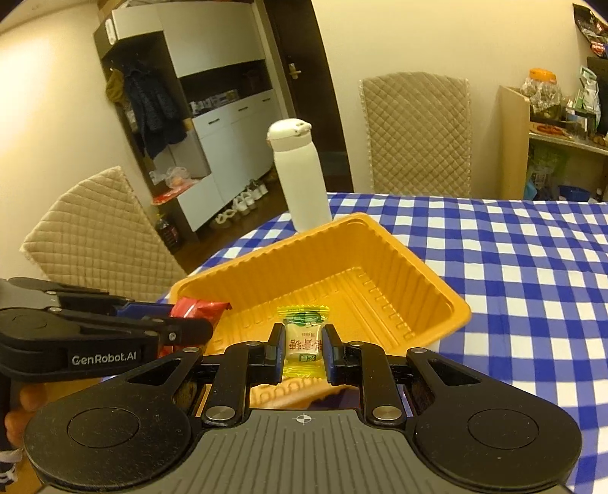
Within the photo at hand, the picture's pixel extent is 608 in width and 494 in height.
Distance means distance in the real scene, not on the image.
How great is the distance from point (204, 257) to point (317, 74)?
85.11 inches

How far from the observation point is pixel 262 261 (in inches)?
13.85

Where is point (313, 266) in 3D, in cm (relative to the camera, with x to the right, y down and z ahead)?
(1.4, 0.5, 37.1)

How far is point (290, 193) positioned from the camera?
44.6 centimetres

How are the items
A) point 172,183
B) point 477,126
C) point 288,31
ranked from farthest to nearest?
point 288,31 > point 172,183 > point 477,126

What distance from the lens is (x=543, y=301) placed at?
250 millimetres

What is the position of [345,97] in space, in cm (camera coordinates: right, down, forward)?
(19.5, -75.0, 112.7)

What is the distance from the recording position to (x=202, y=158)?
2037 mm

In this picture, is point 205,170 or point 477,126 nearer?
point 477,126

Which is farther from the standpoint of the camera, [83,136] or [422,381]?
[83,136]

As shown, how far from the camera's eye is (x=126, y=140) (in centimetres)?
173.3

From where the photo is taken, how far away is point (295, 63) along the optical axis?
8.187 ft

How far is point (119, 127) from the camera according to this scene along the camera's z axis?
164.9 centimetres

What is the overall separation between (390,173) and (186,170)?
1.618 meters

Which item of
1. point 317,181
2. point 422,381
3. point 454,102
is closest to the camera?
point 422,381

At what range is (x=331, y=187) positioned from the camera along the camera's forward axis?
2.348 metres

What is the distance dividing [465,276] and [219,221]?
6.934ft

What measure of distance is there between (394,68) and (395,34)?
0.160 m

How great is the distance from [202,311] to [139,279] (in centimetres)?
81.1

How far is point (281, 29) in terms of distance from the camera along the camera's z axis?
7.411ft

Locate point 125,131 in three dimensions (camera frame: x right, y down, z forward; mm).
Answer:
(-1360, -1008, 1702)

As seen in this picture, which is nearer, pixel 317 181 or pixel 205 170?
pixel 317 181

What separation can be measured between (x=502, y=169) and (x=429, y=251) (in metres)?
0.933
